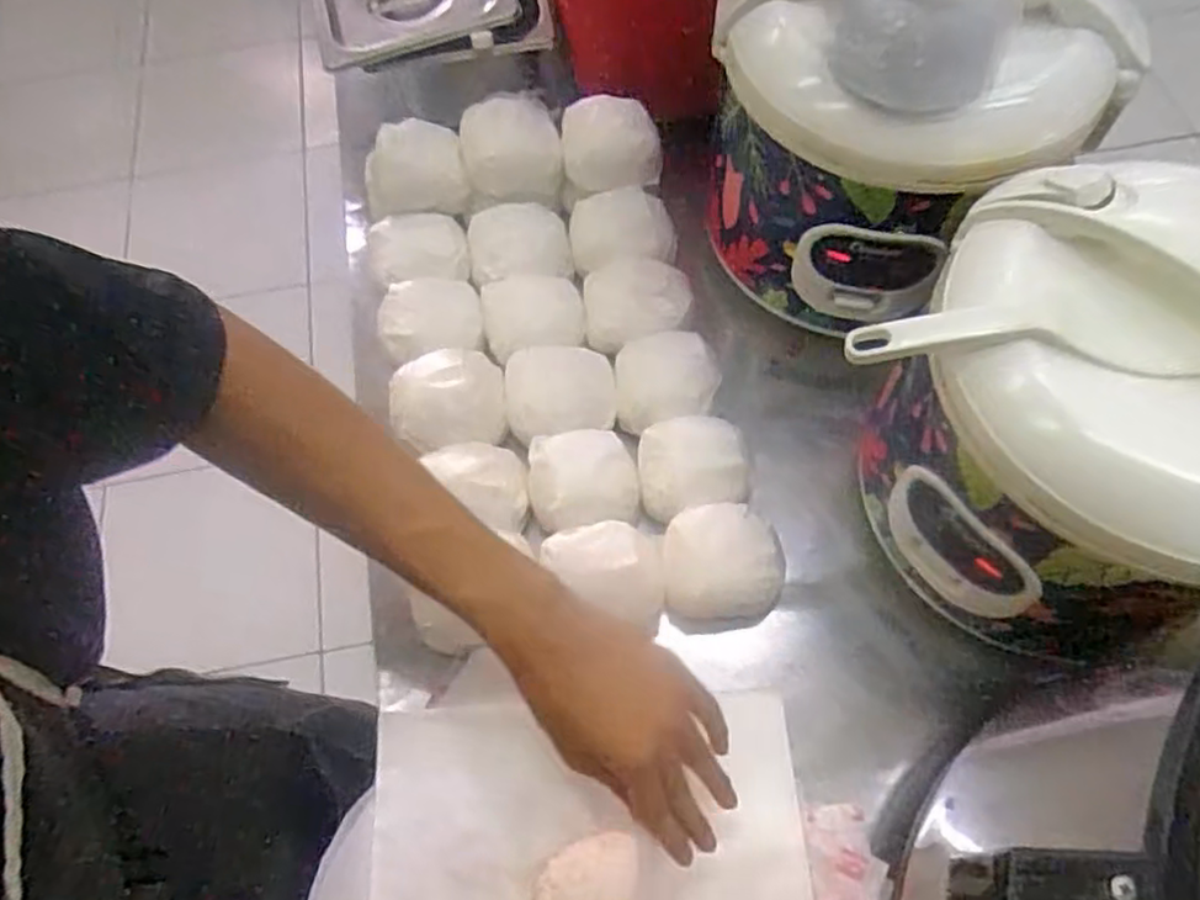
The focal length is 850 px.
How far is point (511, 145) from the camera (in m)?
0.687
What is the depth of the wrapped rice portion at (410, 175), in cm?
71.9
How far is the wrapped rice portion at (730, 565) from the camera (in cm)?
60.0
